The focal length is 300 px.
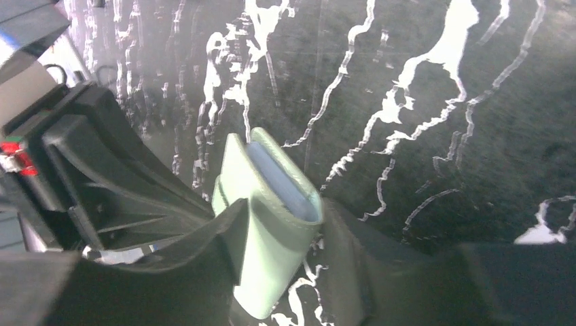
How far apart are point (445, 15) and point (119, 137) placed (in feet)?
0.593

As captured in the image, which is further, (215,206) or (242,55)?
(215,206)

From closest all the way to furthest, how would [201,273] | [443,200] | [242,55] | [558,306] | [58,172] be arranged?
1. [558,306]
2. [201,273]
3. [443,200]
4. [58,172]
5. [242,55]

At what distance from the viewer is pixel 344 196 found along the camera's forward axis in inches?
5.70

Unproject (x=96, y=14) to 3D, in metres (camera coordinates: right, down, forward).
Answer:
(-0.250, -0.197, 0.379)

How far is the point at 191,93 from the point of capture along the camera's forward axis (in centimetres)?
23.6

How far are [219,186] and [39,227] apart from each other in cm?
10.4

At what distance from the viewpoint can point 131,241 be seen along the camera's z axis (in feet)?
0.677

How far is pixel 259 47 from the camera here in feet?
0.548

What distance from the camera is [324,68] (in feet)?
0.452

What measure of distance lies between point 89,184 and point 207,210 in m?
0.077

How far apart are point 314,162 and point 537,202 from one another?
3.61 inches

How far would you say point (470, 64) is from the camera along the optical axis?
0.096m

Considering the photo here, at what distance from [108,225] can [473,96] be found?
8.18 inches

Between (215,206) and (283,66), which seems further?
(215,206)

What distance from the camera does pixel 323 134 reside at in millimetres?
147

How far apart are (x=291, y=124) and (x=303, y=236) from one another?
0.059 m

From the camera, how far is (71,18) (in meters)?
0.484

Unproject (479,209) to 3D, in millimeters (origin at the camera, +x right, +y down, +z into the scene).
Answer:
(67, 15, 102)

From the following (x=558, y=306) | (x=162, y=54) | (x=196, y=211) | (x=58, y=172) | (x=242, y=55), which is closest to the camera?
(x=558, y=306)

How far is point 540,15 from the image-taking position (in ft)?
0.267

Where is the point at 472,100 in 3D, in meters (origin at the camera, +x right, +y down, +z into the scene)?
(0.061, -0.022, 0.097)

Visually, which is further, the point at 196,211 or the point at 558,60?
the point at 196,211
